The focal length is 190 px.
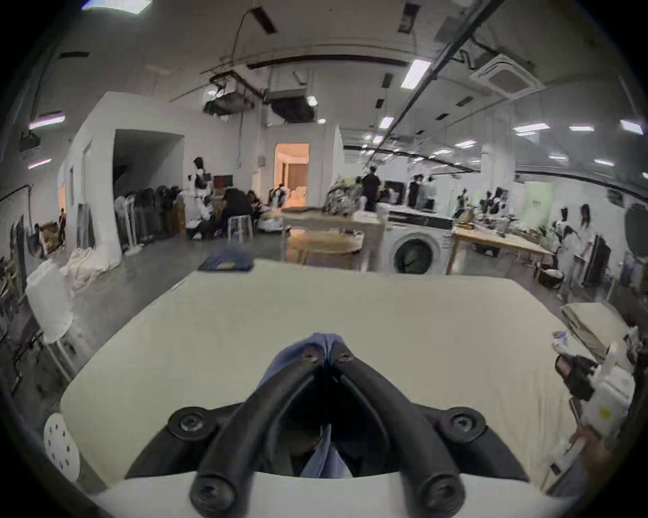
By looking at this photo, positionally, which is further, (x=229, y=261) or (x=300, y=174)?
(x=300, y=174)

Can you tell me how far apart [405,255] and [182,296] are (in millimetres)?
1520

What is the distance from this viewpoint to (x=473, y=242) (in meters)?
1.39

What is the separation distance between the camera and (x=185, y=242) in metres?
3.25

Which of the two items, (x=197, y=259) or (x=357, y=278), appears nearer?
(x=357, y=278)

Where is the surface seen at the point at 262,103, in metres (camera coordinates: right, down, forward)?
(-1.751, -4.450, 4.098)

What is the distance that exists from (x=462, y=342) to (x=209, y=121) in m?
6.36

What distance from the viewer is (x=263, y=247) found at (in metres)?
3.12

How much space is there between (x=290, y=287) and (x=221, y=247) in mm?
2743

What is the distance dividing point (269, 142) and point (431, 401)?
7.13 m

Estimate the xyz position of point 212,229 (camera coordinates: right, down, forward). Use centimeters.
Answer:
(-206.9, -55.8, 314.7)

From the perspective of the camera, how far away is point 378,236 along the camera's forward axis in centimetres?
152.1

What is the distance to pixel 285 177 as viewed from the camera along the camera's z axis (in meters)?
6.08

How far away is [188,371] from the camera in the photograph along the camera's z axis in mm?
361

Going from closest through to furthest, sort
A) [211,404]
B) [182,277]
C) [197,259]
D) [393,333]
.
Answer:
[211,404] → [393,333] → [182,277] → [197,259]

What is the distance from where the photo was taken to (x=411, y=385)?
15.55 inches

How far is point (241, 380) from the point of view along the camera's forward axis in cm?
38.0

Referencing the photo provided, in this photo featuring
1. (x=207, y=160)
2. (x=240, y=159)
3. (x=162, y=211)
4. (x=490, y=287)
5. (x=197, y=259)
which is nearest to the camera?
(x=490, y=287)

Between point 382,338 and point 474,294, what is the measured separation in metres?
0.66

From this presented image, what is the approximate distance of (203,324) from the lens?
53.5 centimetres

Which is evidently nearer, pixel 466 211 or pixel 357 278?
pixel 357 278

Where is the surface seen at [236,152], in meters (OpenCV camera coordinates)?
(-2.802, -3.416, 5.108)

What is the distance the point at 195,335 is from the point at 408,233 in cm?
145.4
